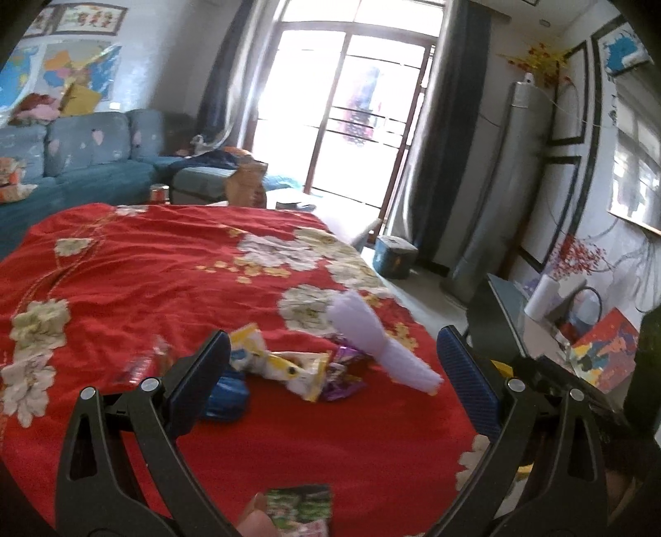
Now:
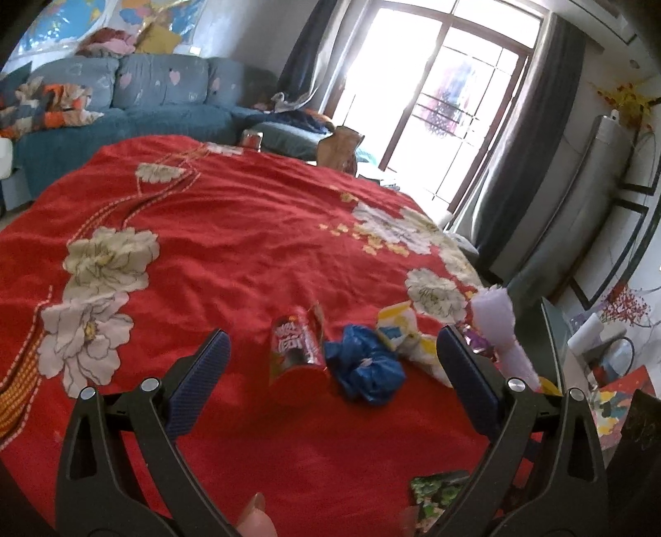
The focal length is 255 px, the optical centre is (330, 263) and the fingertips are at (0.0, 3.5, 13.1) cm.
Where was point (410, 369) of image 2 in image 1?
[261, 386]
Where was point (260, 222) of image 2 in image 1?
[144, 276]
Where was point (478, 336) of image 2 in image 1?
[350, 343]
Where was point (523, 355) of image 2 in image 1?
[409, 353]
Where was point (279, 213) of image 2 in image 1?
[162, 263]
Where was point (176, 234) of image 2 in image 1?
[81, 298]
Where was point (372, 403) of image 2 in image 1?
[220, 420]
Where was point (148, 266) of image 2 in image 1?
[65, 327]
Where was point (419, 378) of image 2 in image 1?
[272, 394]
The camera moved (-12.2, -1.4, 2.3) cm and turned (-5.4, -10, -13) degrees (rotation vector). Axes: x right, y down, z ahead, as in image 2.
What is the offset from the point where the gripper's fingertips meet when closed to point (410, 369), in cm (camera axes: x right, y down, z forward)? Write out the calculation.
In image 1: (261, 386)
Lens distortion: too large to triangulate
Estimated depth ~ 22.1 cm
Right of the camera ~ 7.7 cm
Down from the camera ~ 10.2 cm
From the fingertips = (right, down, depth) - fingertips = (7.7, 10.2, 22.1) - (0.0, 3.5, 13.1) = (7.7, 6.7, 9.0) cm
Between the fingers? no
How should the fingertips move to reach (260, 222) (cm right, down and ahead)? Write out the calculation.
In image 1: (144, 276)
Lens distortion: too large to triangulate
Estimated depth ~ 32.3 cm
Right of the camera ~ -9.1 cm
Down from the camera ~ -5.3 cm
From the fingertips = (right, down, depth) - fingertips = (-9.1, -5.3, 32.3) - (0.0, 3.5, 13.1) = (-9.1, -8.8, 19.2) cm
Between the fingers? no
